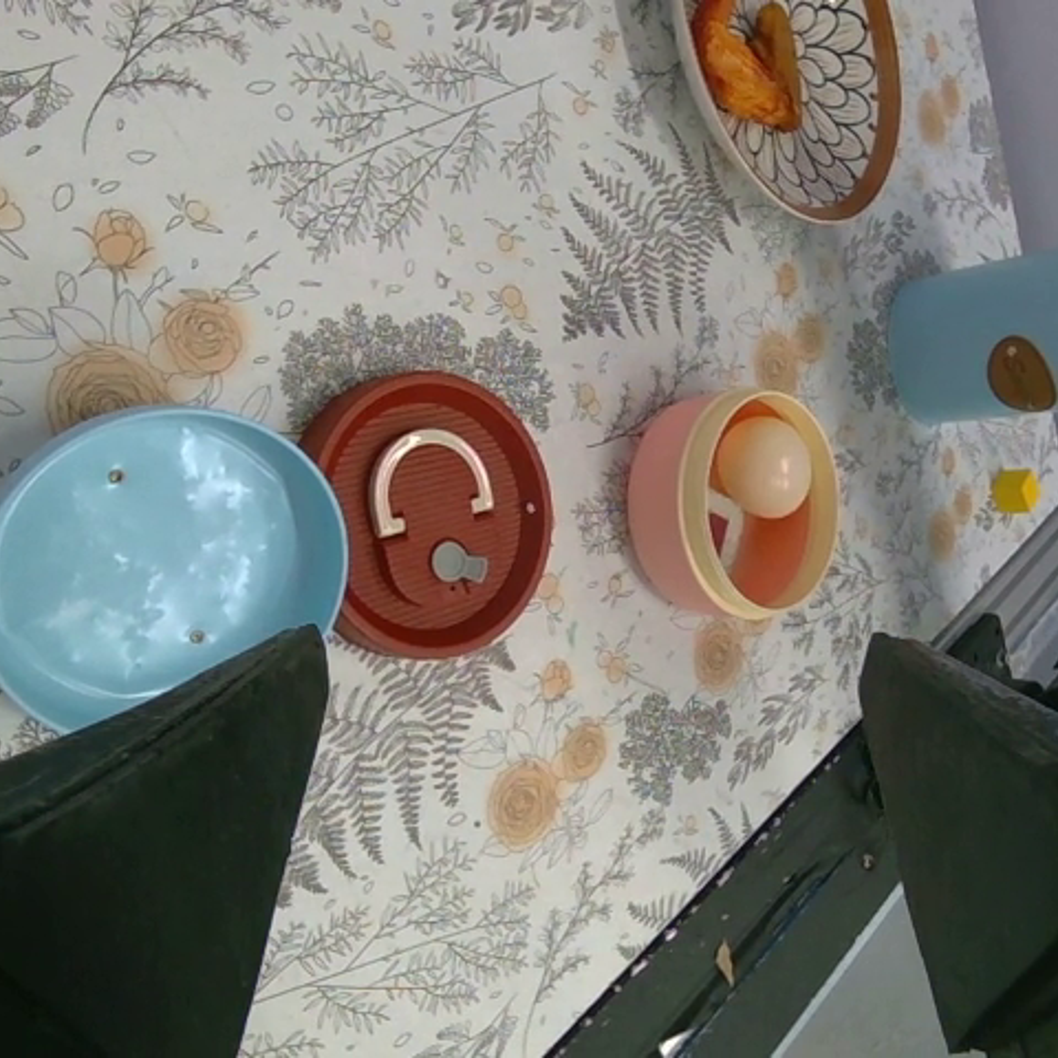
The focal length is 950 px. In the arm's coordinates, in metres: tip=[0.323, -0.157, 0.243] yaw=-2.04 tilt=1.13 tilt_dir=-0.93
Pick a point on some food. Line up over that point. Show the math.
Food: at (750, 89)
Going straight down, the gripper lands at: (142, 627)
Error right in the picture ≈ 0.283 m
Error up in the picture ≈ 0.282 m
Picture right, in the arm's axes = (cos(yaw), sin(yaw)) = (cos(-2.04), sin(-2.04)) = (-0.452, -0.892)
Picture up, in the arm's axes = (-sin(yaw), cos(yaw)) = (0.892, -0.452)
Move = error right · picture right + error up · picture up = 0.283 · (-0.452, -0.892) + 0.282 · (0.892, -0.452) = (0.124, -0.380) m
Target = tip + move = (0.323, -0.157) + (0.124, -0.380) = (0.447, -0.537) m
Distance to move = √(0.124² + (-0.380)²) = 0.400 m
Lined up before moving (within 0.02 m)? 0.400 ≥ 0.02, so no
